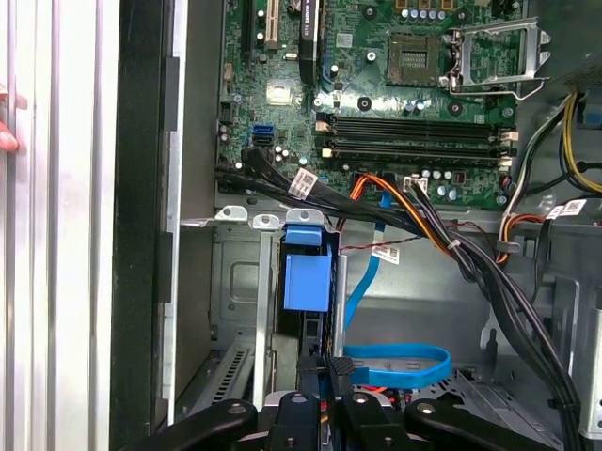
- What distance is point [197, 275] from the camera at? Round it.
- That's 11in.
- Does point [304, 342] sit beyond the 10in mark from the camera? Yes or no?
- No
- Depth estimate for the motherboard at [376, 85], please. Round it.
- The camera is 12in from the motherboard at [376, 85].
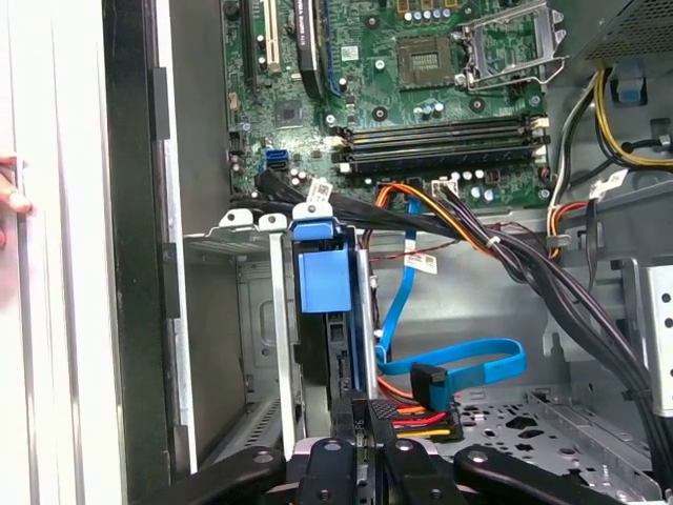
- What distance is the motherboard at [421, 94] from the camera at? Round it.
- That's 13in.
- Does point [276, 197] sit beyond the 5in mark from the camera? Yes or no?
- Yes
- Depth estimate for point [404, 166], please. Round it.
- The camera is 12in from point [404, 166].
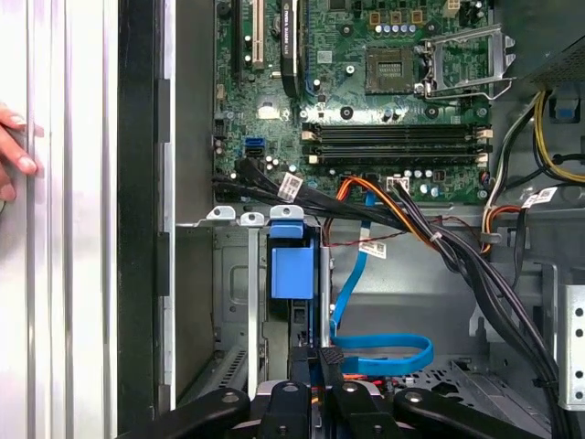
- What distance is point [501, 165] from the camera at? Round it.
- That's 12in.
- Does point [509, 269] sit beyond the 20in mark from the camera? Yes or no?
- No
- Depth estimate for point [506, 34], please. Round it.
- The camera is 12in from point [506, 34].
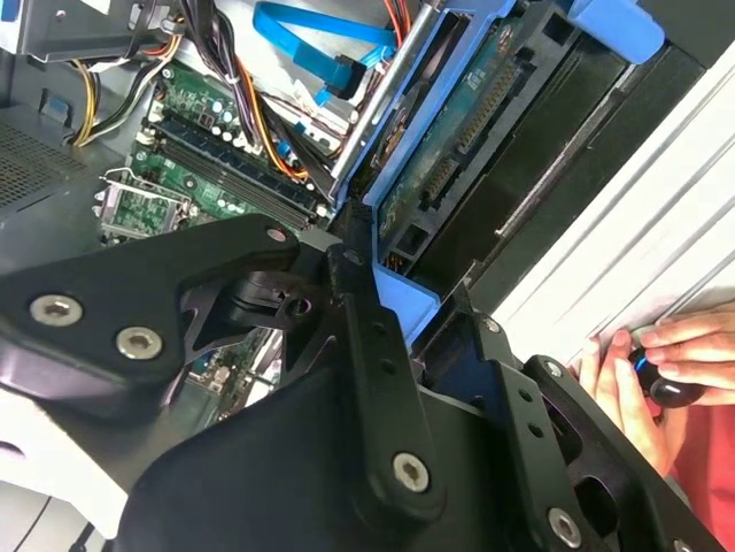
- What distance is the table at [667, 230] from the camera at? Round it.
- That's 15in.
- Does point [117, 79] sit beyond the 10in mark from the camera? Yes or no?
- Yes
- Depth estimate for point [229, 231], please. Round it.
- The camera is 4in from point [229, 231].
